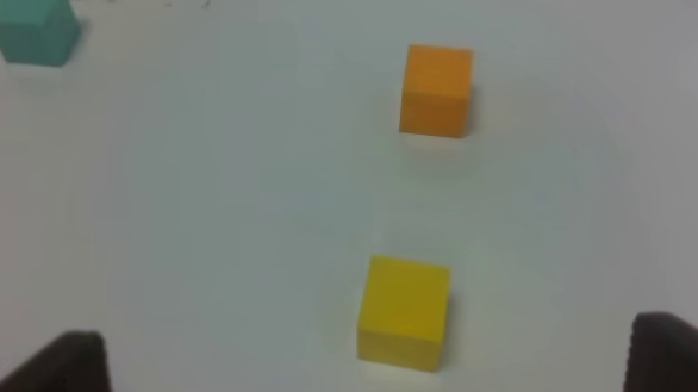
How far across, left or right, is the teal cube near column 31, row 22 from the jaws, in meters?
Roughly 0.19 meters left for the teal cube near column 31, row 22.

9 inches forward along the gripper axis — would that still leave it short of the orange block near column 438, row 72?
yes

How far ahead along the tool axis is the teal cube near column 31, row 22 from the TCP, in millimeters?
391 millimeters in the pointing direction.

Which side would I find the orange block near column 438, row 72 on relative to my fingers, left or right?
That's right.

